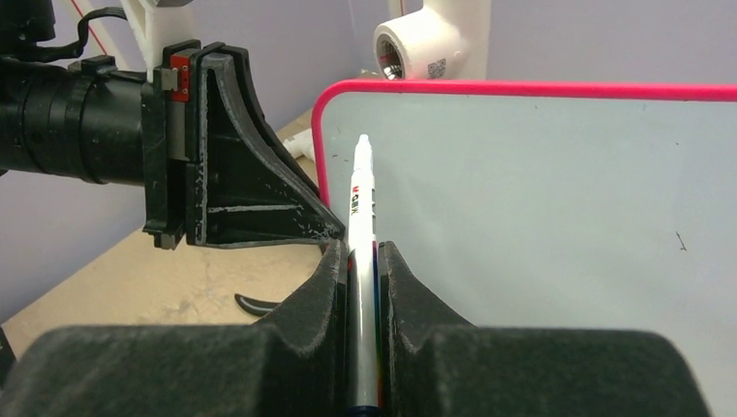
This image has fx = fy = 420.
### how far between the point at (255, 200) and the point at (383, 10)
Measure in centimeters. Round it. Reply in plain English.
Just about 62 centimetres.

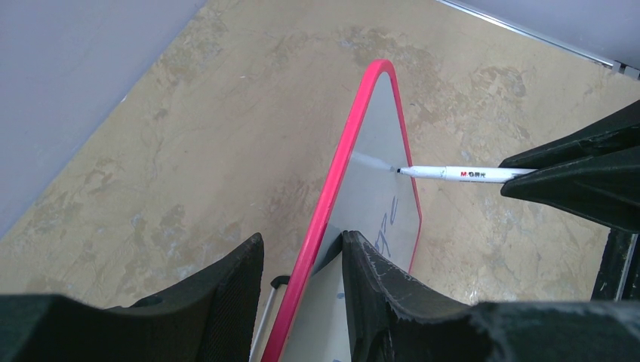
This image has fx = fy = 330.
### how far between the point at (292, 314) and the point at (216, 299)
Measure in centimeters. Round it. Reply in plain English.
Just about 4 centimetres.

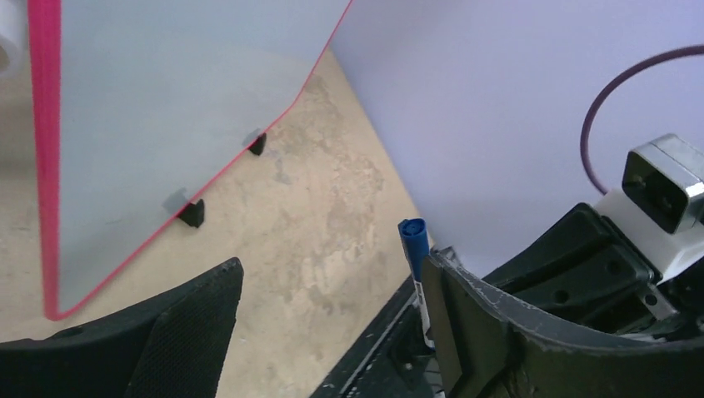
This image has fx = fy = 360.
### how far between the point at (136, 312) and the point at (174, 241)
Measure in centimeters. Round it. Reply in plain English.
Just about 29 centimetres.

